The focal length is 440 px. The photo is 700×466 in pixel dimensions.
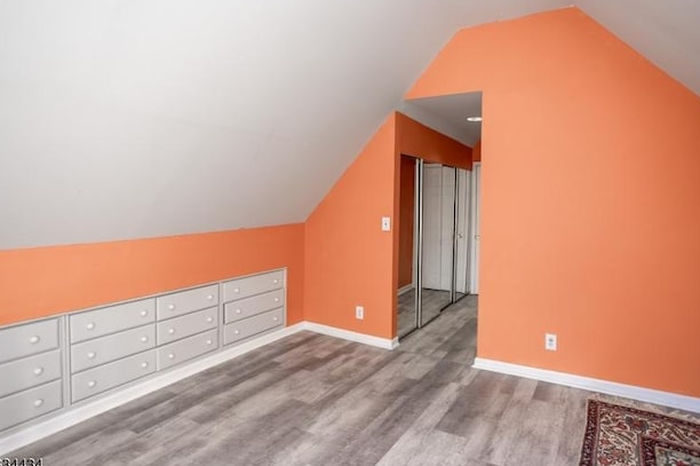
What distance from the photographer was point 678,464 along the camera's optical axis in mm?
2344

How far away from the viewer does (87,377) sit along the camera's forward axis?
276 centimetres

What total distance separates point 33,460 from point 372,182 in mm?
3072

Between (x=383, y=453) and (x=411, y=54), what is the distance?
2780mm

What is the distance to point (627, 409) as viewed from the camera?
9.62 feet

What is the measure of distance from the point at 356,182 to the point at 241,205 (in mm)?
1147

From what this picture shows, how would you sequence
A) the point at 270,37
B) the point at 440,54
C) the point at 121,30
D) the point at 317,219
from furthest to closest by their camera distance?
the point at 317,219 > the point at 440,54 > the point at 270,37 > the point at 121,30

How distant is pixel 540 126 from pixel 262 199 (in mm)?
2275

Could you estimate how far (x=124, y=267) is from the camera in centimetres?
297

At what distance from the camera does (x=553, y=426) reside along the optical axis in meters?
2.73

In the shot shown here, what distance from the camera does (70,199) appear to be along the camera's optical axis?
241 cm

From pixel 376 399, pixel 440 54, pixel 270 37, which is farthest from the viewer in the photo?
pixel 440 54

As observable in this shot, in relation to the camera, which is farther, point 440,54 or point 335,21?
point 440,54

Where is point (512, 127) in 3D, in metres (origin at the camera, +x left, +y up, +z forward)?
(-1.27, 0.82, 3.45)

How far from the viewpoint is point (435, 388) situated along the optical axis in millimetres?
3263

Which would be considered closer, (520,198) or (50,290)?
(50,290)

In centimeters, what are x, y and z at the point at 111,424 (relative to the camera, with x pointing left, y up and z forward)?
(145, -116, 269)

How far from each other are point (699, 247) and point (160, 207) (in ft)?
11.7

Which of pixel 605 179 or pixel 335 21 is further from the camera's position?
pixel 605 179

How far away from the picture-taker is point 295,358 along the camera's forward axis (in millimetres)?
3821

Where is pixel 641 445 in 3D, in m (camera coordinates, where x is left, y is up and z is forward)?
(-1.63, -1.19, 2.51)

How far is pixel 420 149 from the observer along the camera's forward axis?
14.8 ft

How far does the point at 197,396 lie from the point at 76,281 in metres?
1.11
